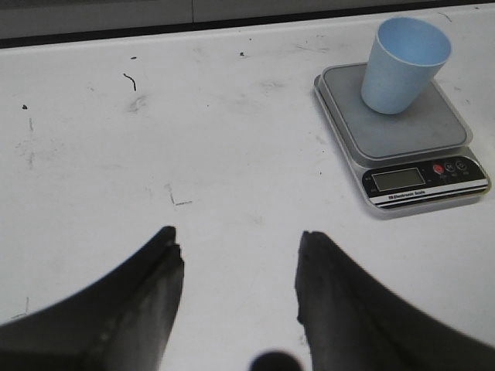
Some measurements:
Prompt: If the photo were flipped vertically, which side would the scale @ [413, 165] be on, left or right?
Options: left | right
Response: right

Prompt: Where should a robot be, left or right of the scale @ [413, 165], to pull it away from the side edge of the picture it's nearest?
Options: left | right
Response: left

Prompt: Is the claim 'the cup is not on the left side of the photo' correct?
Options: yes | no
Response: yes

